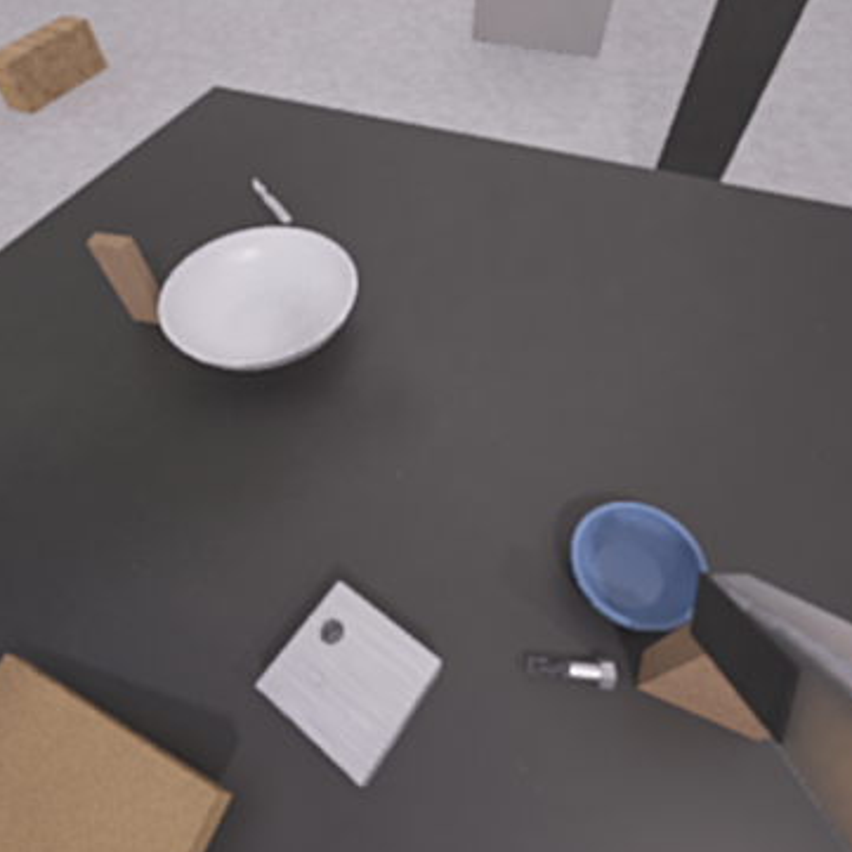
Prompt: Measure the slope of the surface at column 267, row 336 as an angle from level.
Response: 0°.

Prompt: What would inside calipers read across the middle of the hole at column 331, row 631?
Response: 1.7 centimeters.

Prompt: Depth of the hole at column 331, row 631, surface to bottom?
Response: 2.7 centimeters.

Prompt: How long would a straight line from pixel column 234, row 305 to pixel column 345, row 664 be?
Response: 37.9 centimeters.

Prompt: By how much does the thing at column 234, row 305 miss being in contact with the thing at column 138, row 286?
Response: 1.1 centimeters.

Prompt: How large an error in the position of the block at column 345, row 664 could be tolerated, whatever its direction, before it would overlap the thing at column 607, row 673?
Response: 5.8 centimeters.

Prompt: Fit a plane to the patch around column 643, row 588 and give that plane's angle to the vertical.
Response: 90°.

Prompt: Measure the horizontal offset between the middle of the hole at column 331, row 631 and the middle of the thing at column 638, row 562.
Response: 21.3 centimeters.

